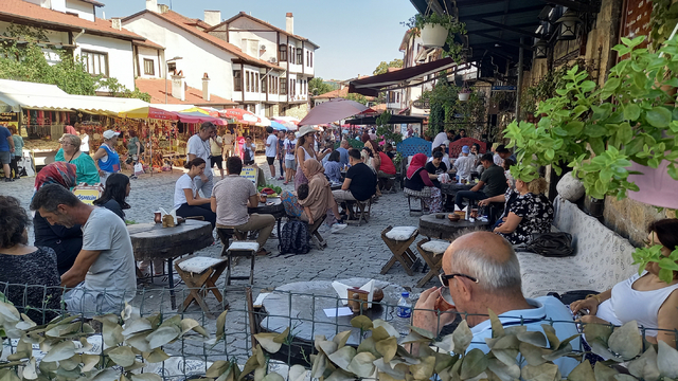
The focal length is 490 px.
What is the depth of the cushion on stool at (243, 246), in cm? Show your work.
Opposite edges: (229, 245), (259, 246)
True size across the line of sight: about 37.2 cm
Size in the image = sqrt((259 - 229)^2 + (246 - 245)^2) = 30 px
Depth = focal length * true size / size in the image = 490 * 37.2 / 30 = 607.6 cm
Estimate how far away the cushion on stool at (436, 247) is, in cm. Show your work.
Opposite edges: (421, 244), (445, 251)
True size across the line of sight: about 30.2 cm
Size in the image = sqrt((445 - 421)^2 + (251 - 244)^2) = 25 px
Depth = focal length * true size / size in the image = 490 * 30.2 / 25 = 591.9 cm
